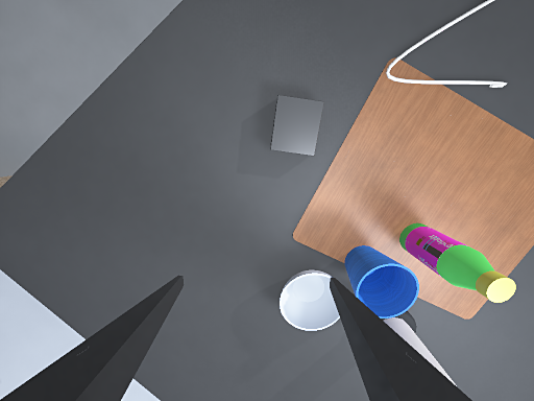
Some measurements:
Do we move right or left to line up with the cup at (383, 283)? Hmm, right.
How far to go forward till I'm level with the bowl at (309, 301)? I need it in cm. Estimated 20.2 centimetres.
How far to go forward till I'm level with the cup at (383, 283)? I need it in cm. About 17.6 centimetres, forward only.
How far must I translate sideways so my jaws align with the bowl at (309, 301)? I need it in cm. Should be 7.9 centimetres right.
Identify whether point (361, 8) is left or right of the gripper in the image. right
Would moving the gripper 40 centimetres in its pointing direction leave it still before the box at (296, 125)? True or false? False
